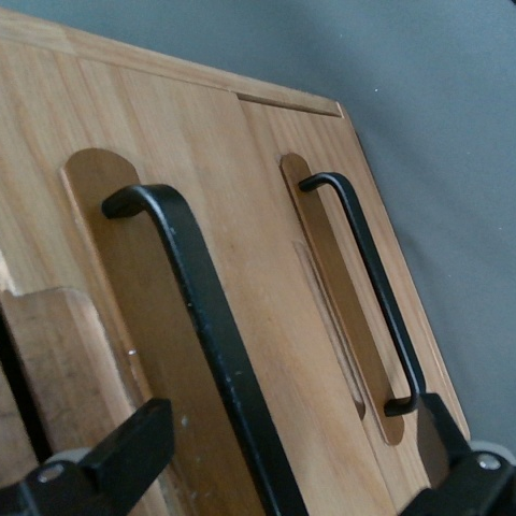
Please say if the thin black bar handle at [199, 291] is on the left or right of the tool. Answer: Left
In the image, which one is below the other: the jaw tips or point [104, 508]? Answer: Point [104, 508]
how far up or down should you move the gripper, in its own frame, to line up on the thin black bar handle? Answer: 4.4 centimetres up
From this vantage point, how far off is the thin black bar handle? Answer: 13.7 centimetres
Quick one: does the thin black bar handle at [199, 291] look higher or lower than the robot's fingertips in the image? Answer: Higher
